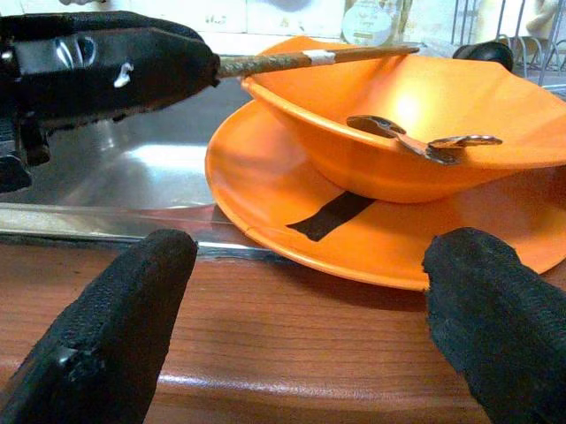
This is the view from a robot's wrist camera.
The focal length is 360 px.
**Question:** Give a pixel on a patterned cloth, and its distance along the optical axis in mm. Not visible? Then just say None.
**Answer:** None

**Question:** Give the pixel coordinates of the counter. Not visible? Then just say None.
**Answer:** (266, 336)

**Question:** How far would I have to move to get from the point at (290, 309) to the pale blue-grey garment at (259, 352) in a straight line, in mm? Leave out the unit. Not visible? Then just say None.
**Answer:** None

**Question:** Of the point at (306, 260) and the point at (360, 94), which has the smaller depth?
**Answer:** point at (306, 260)

